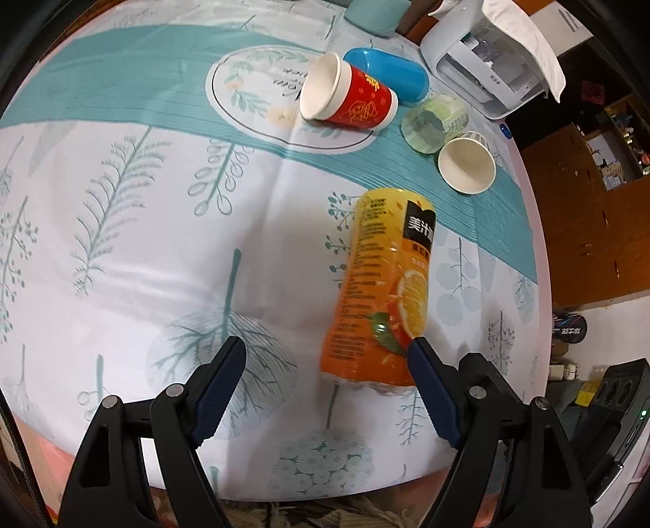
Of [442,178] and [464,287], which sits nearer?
[464,287]

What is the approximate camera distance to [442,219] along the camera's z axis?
0.819 ft

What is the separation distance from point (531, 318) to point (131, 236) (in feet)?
1.743

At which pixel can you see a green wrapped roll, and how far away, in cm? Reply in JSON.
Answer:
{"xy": [434, 121], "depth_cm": 21.0}

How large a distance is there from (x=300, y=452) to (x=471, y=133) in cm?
37.7

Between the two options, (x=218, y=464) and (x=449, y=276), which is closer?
(x=218, y=464)

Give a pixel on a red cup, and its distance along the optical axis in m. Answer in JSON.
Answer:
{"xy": [345, 95], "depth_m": 0.165}

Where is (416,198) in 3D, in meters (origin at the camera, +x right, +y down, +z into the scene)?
(0.060, -0.050, 0.149)

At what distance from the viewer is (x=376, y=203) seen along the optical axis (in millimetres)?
154

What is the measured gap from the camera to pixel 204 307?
144 millimetres

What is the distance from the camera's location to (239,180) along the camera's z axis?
0.169 meters

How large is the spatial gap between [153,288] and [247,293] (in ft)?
0.208

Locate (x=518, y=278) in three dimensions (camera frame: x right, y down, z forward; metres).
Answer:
(0.311, 0.004, 0.311)

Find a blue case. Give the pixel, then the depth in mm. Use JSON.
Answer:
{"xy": [389, 73], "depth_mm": 212}

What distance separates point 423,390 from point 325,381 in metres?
0.089

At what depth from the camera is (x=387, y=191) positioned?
152 mm

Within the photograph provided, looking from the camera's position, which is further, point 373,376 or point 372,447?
point 372,447

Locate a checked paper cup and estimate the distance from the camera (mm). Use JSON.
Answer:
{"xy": [466, 162], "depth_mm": 243}

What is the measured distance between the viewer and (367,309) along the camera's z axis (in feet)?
0.429

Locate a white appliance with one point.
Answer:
[487,61]

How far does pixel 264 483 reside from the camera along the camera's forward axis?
13.0 centimetres

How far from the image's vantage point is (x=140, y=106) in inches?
5.58

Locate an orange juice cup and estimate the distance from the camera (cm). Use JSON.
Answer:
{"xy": [382, 293], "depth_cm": 13.2}
